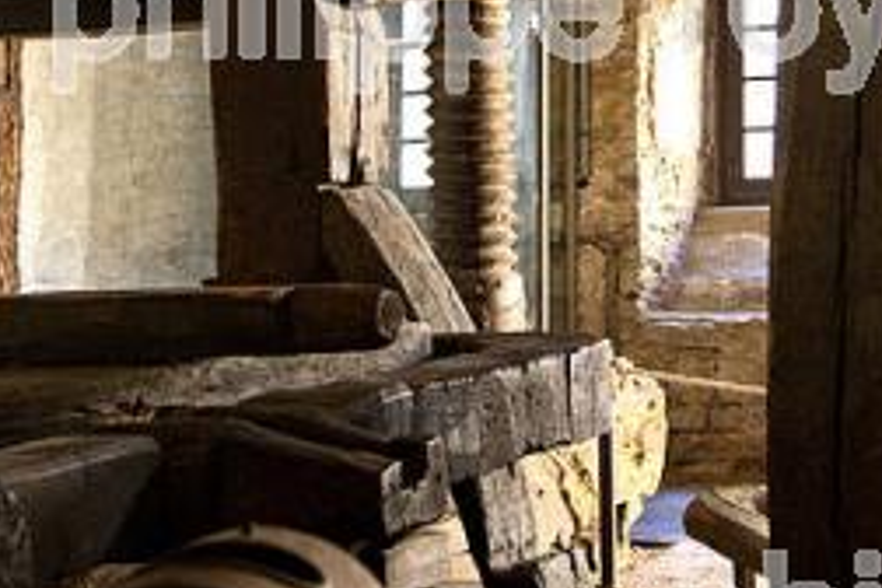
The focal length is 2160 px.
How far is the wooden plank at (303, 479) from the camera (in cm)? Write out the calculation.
Edge pixels: (160, 465), (449, 494)
Physical size ≈ 30.7 cm
Size in pixels = √((449 - 160)² + (494 - 465)²) = 290 px
Distance from the camera = focal length · physical size / size in pixels = 2160 · 30.7 / 290 = 228.7 cm
